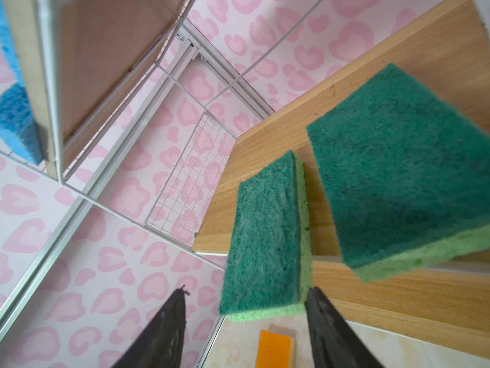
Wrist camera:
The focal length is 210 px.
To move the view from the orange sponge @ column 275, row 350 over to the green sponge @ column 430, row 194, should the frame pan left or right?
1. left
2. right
2
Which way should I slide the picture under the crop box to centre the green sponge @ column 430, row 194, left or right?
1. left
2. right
1
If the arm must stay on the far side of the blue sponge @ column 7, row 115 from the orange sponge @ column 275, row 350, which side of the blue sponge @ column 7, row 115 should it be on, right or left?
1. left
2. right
1
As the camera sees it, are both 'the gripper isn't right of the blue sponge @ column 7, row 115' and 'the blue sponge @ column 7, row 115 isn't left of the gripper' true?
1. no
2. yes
1
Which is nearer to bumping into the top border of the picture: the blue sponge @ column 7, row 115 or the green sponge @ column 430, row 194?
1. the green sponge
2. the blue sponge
2
